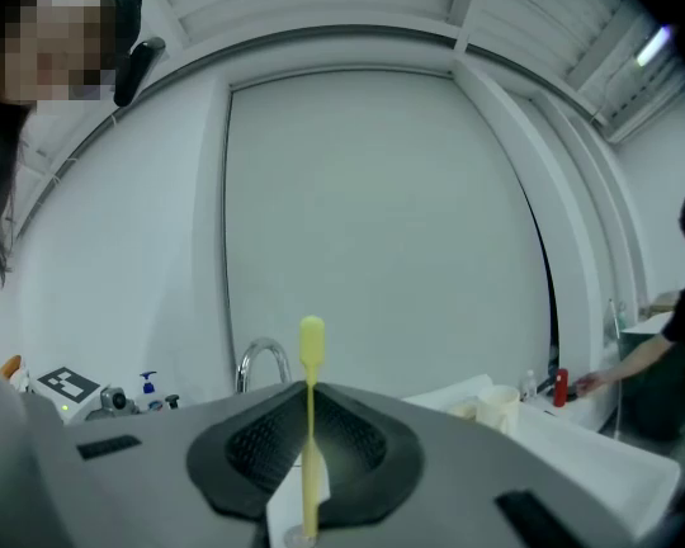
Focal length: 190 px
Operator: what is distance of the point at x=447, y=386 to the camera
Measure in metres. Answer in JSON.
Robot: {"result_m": 0.609}
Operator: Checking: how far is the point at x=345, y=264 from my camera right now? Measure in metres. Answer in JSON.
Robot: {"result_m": 0.658}
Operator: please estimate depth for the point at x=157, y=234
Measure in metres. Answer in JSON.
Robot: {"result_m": 0.483}
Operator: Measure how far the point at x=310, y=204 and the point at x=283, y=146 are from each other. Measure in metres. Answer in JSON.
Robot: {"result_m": 0.342}
